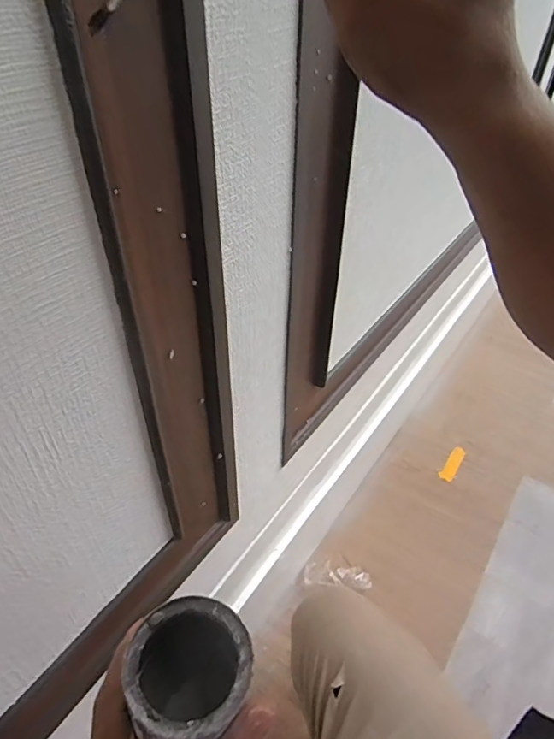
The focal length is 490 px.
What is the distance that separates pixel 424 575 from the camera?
3.219 ft

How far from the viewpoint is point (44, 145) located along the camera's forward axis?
24.4 cm

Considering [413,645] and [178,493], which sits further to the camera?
[413,645]

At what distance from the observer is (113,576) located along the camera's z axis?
457 millimetres

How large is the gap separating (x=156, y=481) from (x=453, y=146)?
1.176ft

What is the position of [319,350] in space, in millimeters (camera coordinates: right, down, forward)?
(55, -25, 637)

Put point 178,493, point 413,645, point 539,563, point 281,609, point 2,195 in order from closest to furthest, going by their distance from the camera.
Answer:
point 2,195 < point 178,493 < point 413,645 < point 281,609 < point 539,563

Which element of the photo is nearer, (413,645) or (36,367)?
(36,367)

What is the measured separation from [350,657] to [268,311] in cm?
44.9

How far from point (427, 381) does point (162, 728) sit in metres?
1.150

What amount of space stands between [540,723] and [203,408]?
37.2 cm

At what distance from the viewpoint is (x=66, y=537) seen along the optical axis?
375 millimetres

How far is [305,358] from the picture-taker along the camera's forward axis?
0.637 meters

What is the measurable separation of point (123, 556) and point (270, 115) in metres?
0.405

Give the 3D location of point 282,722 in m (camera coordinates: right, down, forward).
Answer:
(0.009, 0.581, 0.804)

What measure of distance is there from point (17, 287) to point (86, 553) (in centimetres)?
24.7

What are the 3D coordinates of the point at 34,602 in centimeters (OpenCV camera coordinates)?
(-18.6, 17.9, 37.4)

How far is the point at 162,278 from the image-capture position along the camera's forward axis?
360mm

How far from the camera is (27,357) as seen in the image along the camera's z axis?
286mm

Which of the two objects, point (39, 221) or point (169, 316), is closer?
point (39, 221)

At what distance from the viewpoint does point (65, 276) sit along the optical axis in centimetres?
28.5

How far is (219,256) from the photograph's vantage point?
386mm

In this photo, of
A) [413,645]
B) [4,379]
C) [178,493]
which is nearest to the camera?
[4,379]
